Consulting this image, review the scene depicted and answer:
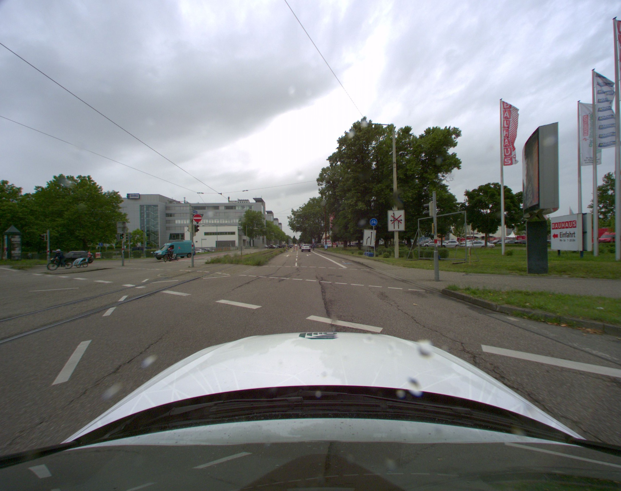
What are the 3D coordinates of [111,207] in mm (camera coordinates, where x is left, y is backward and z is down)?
(41580, -47439, -7410)

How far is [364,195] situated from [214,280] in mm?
33735

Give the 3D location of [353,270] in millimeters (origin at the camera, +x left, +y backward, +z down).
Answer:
(-2051, -12368, 1390)

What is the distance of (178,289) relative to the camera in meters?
7.85

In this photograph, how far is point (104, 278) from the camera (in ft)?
36.5

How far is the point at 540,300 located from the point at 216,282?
9.62 m

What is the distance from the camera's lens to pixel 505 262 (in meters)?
12.0

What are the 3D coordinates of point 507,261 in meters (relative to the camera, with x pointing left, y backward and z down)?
(-10.09, -12.16, 0.88)

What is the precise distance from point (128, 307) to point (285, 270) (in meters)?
7.73

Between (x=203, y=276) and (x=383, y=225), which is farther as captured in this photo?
(x=383, y=225)

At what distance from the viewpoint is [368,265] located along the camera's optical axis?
14.6 m

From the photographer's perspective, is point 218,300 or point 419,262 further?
point 419,262

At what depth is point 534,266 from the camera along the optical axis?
9836 millimetres

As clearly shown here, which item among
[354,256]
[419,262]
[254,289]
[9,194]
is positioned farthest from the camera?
[9,194]

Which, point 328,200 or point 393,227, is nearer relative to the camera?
point 393,227

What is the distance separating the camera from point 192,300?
6.25 m

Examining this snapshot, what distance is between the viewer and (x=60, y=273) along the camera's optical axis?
1507 centimetres

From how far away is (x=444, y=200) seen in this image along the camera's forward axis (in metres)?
34.2

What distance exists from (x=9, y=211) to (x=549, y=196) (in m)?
62.1

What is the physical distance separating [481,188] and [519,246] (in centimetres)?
2125

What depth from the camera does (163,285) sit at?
850 cm

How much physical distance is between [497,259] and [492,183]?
71.4 ft

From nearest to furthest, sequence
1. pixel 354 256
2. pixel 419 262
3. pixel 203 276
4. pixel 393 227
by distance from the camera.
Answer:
1. pixel 203 276
2. pixel 419 262
3. pixel 393 227
4. pixel 354 256
